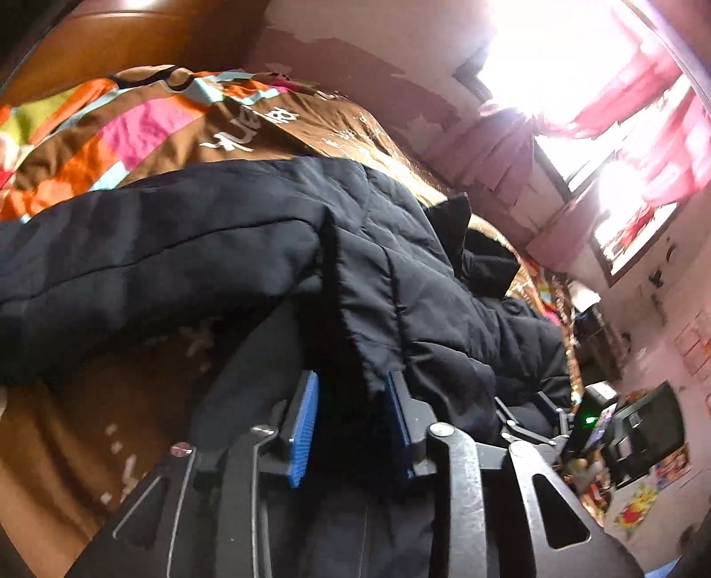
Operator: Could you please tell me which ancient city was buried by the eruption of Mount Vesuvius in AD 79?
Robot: The Roman city of Pompeii was buried by that eruption, along with nearby Herculaneum.
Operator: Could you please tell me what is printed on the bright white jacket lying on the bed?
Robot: The jacket on the bed is actually black rather than white, and no print can be seen on it.
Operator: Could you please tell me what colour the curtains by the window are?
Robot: Pink.
Operator: Checking: how far is the colourful patterned bedspread at <147, 129> from my camera right now? I need it in millimeters. Tell me briefly.
Robot: Roughly 233 mm from the viewpoint.
Operator: Would the surface at <153, 200> be more than 300 mm from the camera in this shot? Write 1 for yes and 0 for no.
Robot: 0
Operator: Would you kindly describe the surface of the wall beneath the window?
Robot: The wall looks patchy, with uneven areas of darker and paler paint.
Operator: Give me the range from the camera to the jacket at <221, 248>. I need it in millimeters. Tell me briefly.
Robot: It's about 115 mm away.
